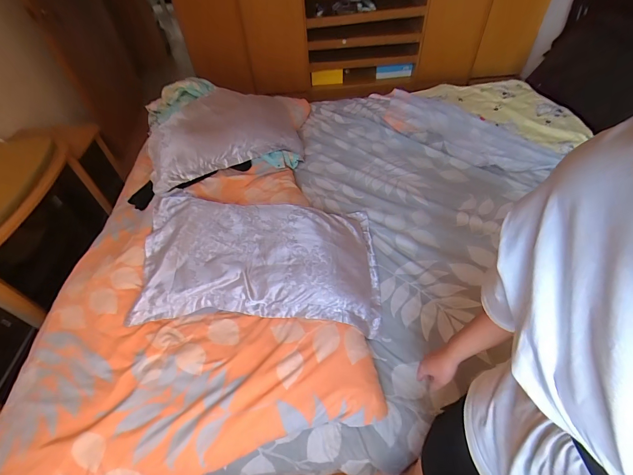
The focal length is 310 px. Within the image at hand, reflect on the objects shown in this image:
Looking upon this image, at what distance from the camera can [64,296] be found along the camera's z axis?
37.27 inches

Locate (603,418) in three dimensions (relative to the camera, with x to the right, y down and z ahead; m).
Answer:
(0.215, 0.136, 0.235)

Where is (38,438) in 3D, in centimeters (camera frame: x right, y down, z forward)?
(-62.4, 45.1, 70.2)

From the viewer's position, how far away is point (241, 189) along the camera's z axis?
3.885 ft

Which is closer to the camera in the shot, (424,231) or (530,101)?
(424,231)

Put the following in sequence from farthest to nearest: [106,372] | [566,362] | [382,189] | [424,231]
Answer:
1. [382,189]
2. [424,231]
3. [106,372]
4. [566,362]

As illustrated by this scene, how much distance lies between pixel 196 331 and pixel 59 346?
367 millimetres

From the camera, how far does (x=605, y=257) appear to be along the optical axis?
215mm

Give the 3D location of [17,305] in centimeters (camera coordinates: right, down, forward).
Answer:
(-118.9, 26.9, 124.3)

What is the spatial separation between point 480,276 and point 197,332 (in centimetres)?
88.1

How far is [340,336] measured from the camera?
0.815 meters

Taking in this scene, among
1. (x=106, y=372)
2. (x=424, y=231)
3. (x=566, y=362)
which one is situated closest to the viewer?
(x=566, y=362)

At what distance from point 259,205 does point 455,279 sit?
28.11 inches

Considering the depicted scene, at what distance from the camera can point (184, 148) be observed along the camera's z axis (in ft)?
3.749

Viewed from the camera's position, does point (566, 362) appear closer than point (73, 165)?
Yes

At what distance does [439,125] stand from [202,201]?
1.190 m

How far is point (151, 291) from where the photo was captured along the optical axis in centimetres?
85.6

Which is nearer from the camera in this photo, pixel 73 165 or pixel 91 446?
pixel 91 446

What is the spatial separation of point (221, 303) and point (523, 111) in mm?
1698

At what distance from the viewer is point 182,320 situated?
2.917 ft

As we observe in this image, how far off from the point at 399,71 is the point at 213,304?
2028 mm

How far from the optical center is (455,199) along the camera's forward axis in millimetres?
1241

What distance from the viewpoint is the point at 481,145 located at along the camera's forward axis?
56.76 inches
